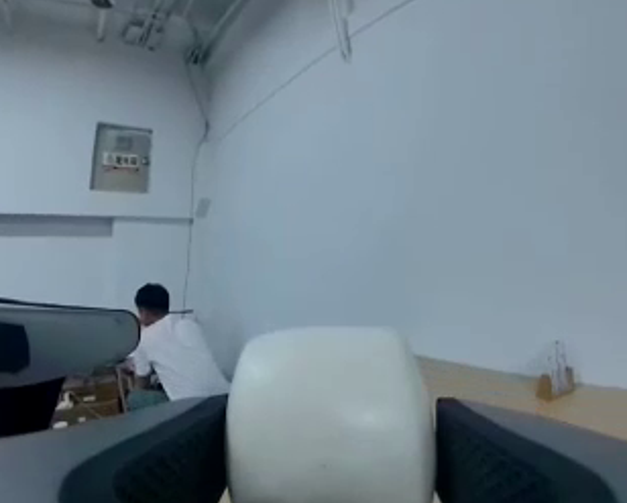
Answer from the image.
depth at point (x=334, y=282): 49.1 in
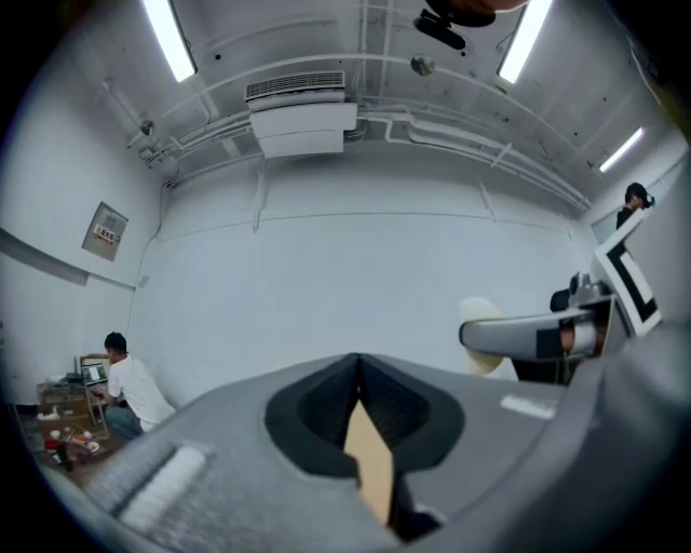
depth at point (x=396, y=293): 46.3 in
